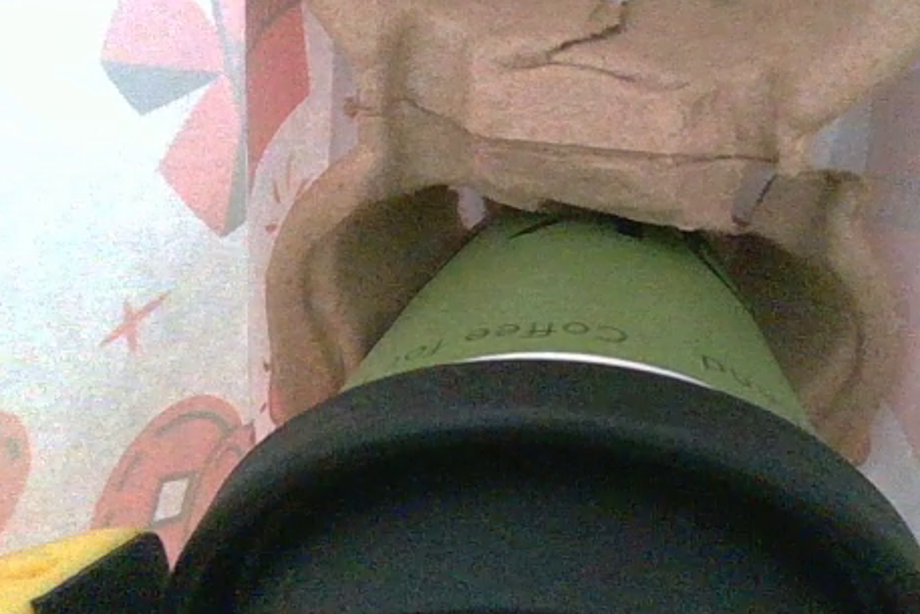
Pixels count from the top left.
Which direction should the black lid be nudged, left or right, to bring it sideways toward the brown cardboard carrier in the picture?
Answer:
Right
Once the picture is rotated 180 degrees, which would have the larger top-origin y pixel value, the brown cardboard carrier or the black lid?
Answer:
The brown cardboard carrier
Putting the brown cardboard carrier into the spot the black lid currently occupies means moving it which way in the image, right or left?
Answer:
Left
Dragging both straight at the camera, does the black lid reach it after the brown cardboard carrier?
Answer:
No
